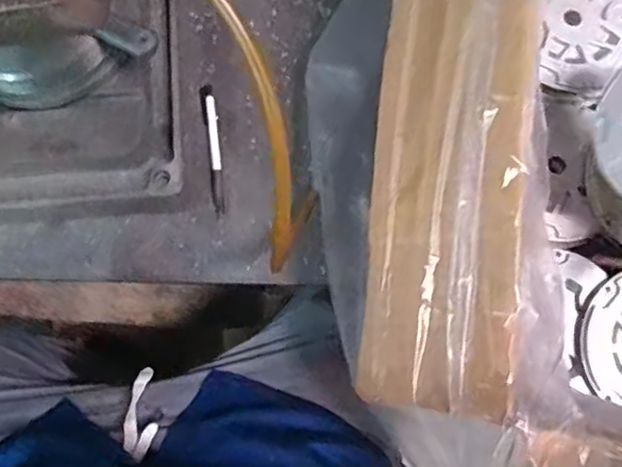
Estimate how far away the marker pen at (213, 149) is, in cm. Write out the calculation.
Edge pixels: (207, 84), (221, 214)
Actual size across the line of sight ≈ 13.5 cm
Apparent size = sqrt((221 - 207)^2 + (214 - 84)^2) = 131 px
Focal length ≈ 650 px
Distance from the camera = focal length * actual size / apparent size = 650 * 13.5 / 131 = 67.0 cm
